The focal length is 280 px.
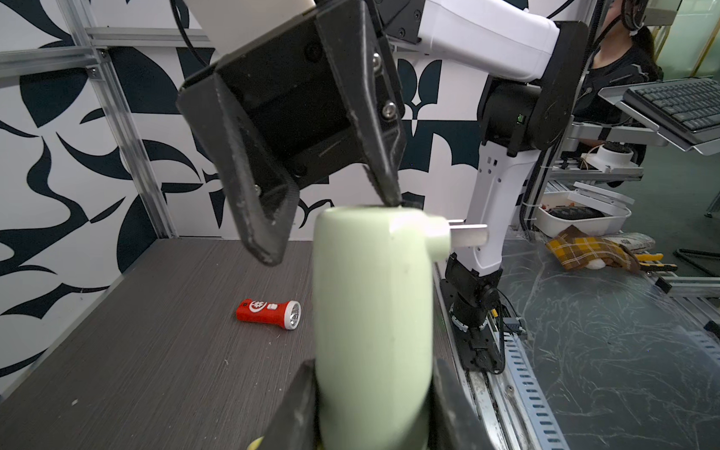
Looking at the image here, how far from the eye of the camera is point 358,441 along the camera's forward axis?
0.07 metres

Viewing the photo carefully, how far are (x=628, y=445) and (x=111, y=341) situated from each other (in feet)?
2.80

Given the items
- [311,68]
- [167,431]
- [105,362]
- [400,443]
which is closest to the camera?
[400,443]

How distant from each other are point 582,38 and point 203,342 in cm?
70.1

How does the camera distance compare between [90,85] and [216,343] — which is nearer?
[216,343]

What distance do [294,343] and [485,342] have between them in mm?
349

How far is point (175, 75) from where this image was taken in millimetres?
655

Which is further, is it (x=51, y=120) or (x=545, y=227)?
(x=545, y=227)

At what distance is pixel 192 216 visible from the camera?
0.85 metres

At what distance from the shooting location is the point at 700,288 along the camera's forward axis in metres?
0.60

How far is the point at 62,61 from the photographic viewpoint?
21.71 inches

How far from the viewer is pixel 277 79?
13.0 centimetres

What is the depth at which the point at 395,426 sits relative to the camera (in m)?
0.07

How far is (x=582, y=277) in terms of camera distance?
659 millimetres

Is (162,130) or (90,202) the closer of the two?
(90,202)

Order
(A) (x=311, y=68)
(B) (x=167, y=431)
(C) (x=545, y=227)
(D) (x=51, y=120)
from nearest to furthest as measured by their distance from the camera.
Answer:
(A) (x=311, y=68) < (B) (x=167, y=431) < (D) (x=51, y=120) < (C) (x=545, y=227)

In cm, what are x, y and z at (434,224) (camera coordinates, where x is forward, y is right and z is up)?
(8.0, 2.1, 0.0)

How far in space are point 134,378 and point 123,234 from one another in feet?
1.28

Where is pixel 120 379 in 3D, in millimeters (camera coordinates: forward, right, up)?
(485, -391, -235)

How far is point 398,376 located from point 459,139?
2.374ft

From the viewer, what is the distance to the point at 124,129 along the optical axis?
69.6 centimetres

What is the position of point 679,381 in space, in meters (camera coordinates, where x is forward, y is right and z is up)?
(0.466, 0.535, -0.247)
